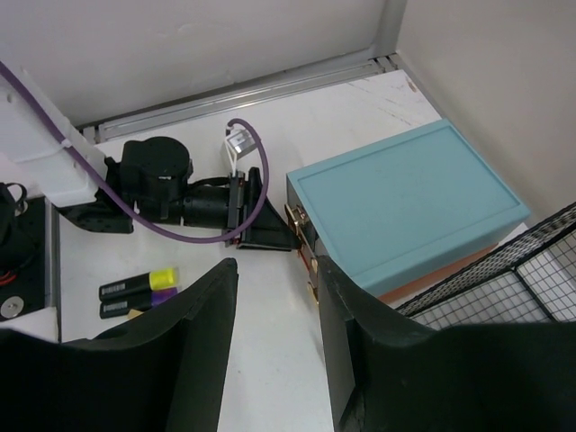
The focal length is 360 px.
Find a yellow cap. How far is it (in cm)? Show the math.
Location: (165, 278)
Endpoints: (150, 282), (178, 275)
Apparent span = sqrt((178 - 150)^2 + (282 - 275)^2) = 29 px
Physical span ≈ 3.8 cm
Depth = focal length * physical span / apparent span = 360 * 3.8 / 29 = 47.2 cm
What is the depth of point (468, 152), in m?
0.437
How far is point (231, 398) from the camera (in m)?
0.433
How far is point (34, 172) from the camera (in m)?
0.344
